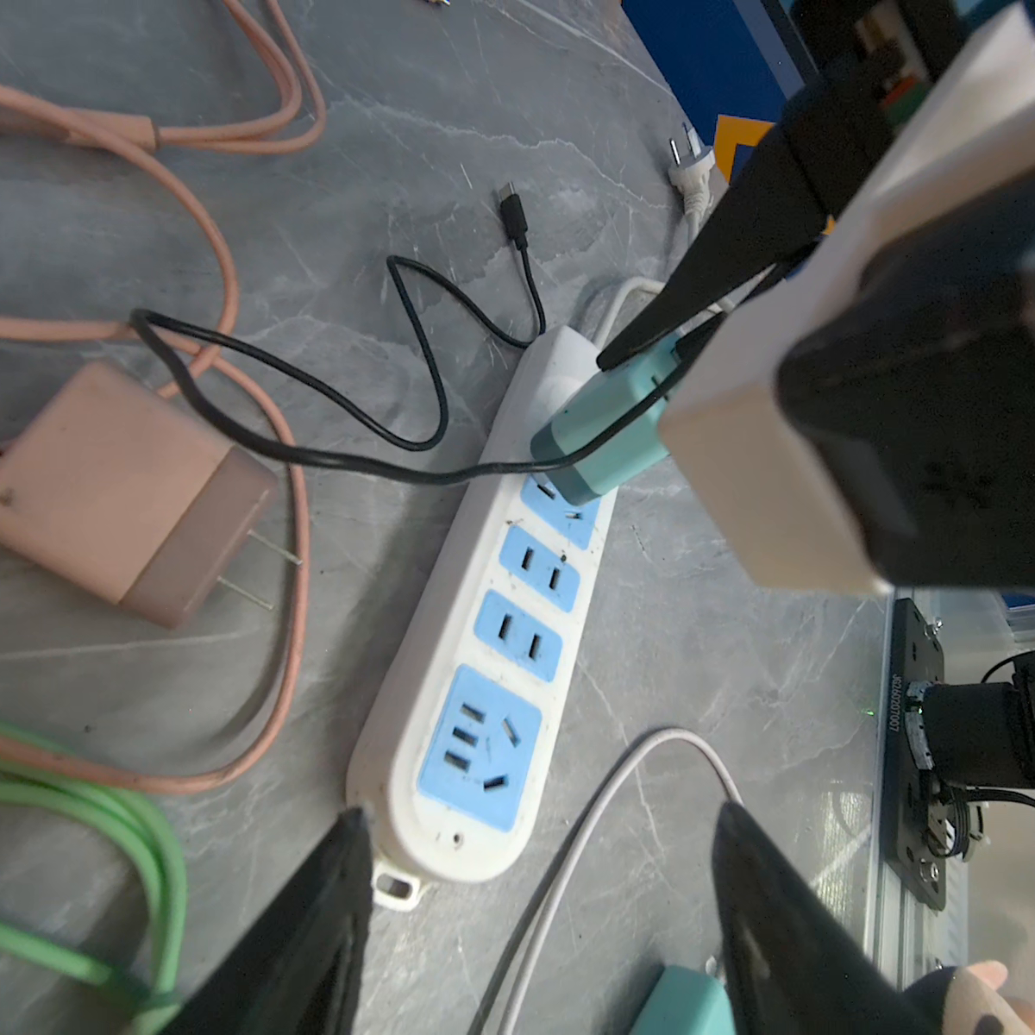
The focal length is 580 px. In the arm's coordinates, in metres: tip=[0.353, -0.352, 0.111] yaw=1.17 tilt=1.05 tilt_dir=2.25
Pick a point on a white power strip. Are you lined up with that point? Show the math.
White power strip: pixel (448, 767)
Going straight down, the gripper lands at: (333, 809)
Error right in the image ≈ 0.019 m
Error up in the image ≈ 0.010 m
Image right, in the arm's axes = (cos(yaw), sin(yaw)) = (cos(1.17), sin(1.17)) = (0.390, 0.921)
Image up, in the arm's axes = (-sin(yaw), cos(yaw)) = (-0.921, 0.390)
Move = error right × image right + error up × image up = 0.019 × (0.390, 0.921) + 0.010 × (-0.921, 0.390) = (-0.002, 0.021) m
New position = tip + move = (0.353, -0.352) + (-0.002, 0.021) = (0.351, -0.331) m
Length of the move = √((-0.002)² + 0.021²) = 0.021 m
Lined up (within 0.02 m)? 0.021 ≥ 0.02, so no
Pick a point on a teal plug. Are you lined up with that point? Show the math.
Teal plug: pixel (615, 390)
Going straight down, the gripper lands at: (333, 809)
Error right in the image ≈ 0.032 m
Error up in the image ≈ 0.101 m
Image right, in the arm's axes = (cos(yaw), sin(yaw)) = (cos(1.17), sin(1.17)) = (0.390, 0.921)
Image up, in the arm's axes = (-sin(yaw), cos(yaw)) = (-0.921, 0.390)
Move = error right × image right + error up × image up = 0.032 × (0.390, 0.921) + 0.101 × (-0.921, 0.390) = (-0.081, 0.069) m
New position = tip + move = (0.353, -0.352) + (-0.081, 0.069) = (0.272, -0.283) m
Length of the move = √((-0.081)² + 0.069²) = 0.106 m
Lined up (within 0.02 m)? 0.106 ≥ 0.02, so no
